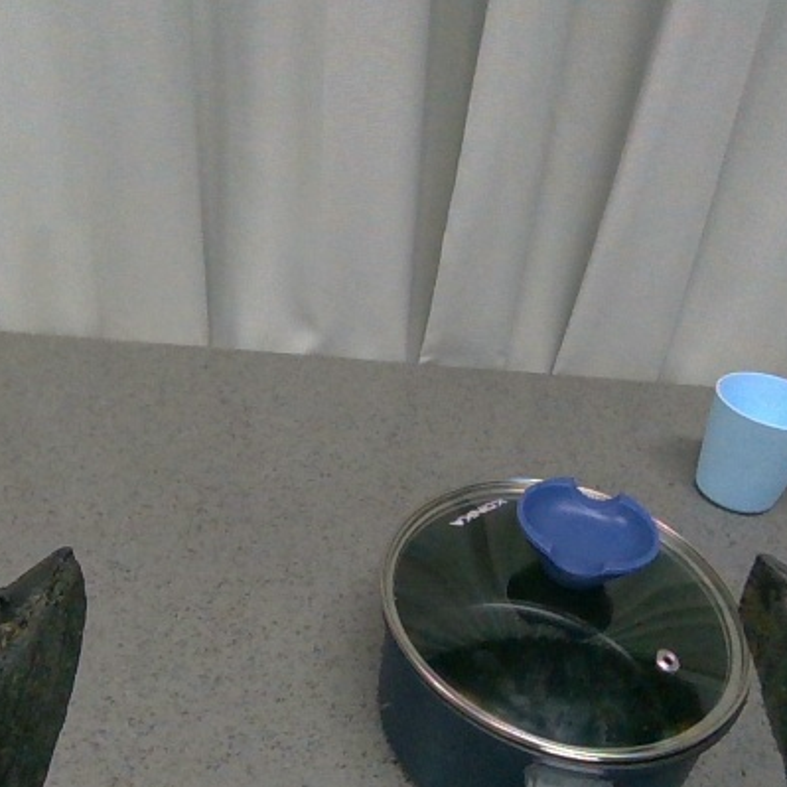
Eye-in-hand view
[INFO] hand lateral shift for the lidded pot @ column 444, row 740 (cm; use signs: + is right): 3.7
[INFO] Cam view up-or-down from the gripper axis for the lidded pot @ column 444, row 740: down
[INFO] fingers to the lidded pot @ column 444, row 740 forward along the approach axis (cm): 14.5
